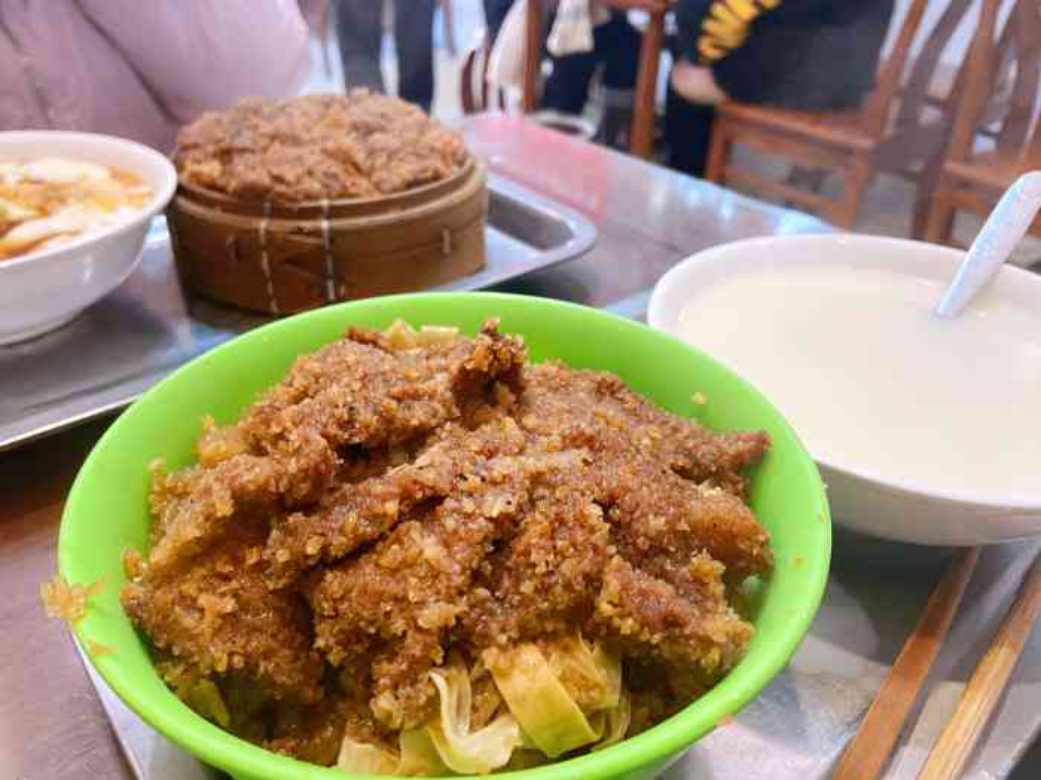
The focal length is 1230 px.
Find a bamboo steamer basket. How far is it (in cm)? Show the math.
Location: (327, 244)
Endpoints: (176, 256), (482, 232)
Size in the image = √((482 − 176)² + (256 − 232)²) = 307 px
Actual size ≈ 14.5 cm
Distance = focal length × actual size ÷ size in the image = 1230 × 14.5 ÷ 307 = 58.1 cm
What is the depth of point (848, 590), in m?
0.50
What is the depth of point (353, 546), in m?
0.44
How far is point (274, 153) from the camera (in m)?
0.58
